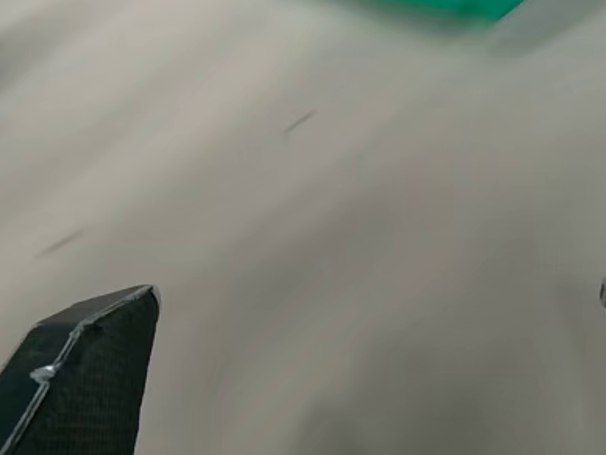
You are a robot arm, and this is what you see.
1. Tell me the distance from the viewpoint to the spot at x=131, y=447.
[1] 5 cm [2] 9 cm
2
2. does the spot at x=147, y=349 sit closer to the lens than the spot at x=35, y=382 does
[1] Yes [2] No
2
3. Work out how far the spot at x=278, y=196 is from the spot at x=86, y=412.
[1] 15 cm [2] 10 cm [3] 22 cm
2
